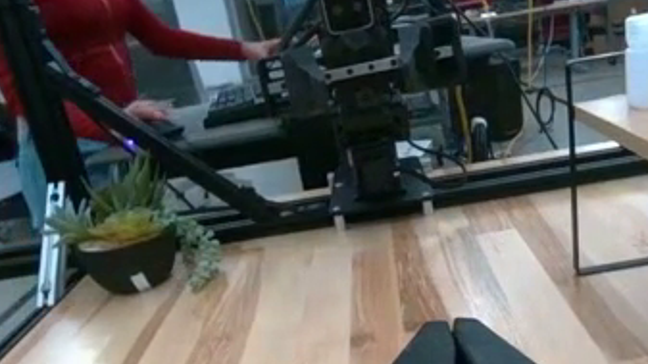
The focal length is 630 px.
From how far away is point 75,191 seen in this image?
790 mm

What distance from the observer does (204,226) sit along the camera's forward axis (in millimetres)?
803

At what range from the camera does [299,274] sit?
25.33 inches

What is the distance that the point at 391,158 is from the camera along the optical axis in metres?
0.743

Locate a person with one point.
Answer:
(58, 6)

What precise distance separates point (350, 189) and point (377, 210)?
2.37 inches

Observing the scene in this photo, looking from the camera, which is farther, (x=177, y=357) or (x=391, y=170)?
(x=391, y=170)

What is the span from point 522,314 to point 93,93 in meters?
0.568

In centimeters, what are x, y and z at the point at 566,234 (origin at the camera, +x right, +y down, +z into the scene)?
(24.4, 5.2, 60.6)

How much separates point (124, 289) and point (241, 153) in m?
0.494

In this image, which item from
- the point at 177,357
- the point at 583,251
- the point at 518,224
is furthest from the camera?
the point at 518,224

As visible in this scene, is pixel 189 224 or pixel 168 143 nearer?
pixel 189 224

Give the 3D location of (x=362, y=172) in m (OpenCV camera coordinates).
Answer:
(0.048, -0.010, 0.749)

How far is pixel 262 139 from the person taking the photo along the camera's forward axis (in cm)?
114.1

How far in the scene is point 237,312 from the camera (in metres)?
0.583

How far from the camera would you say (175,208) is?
790 millimetres

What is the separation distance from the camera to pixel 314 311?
55.5 centimetres

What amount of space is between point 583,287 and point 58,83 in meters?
0.625
